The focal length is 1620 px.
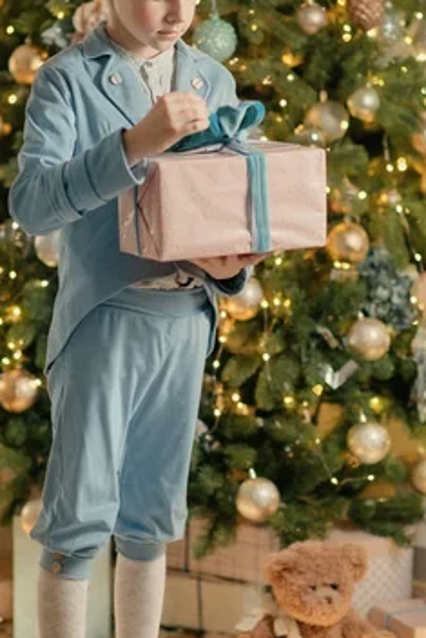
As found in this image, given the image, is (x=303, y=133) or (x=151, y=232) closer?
(x=151, y=232)

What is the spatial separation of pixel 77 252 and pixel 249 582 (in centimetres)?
117

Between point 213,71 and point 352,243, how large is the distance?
0.80 m

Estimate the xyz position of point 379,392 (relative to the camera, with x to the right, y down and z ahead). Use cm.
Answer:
(36, 16, 352)

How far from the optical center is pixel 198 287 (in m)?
2.57

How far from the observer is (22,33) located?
3.48 metres

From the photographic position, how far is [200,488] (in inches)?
133

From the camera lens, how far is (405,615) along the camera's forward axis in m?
3.29

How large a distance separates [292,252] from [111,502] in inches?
39.4

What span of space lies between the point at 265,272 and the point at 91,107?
96cm

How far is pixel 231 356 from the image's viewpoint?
3452 millimetres

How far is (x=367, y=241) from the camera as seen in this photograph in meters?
3.35

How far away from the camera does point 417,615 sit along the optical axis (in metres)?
3.30

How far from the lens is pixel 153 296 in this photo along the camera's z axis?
2.54 metres

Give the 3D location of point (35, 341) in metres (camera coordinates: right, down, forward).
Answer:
(-0.37, 0.05, 3.39)

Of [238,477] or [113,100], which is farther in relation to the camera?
[238,477]

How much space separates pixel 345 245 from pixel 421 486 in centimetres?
57

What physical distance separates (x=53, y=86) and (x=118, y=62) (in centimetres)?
12

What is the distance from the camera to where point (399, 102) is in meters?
3.47

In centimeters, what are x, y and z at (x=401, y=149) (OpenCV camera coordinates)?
(41, -37, 351)

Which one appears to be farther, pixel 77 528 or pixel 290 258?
pixel 290 258
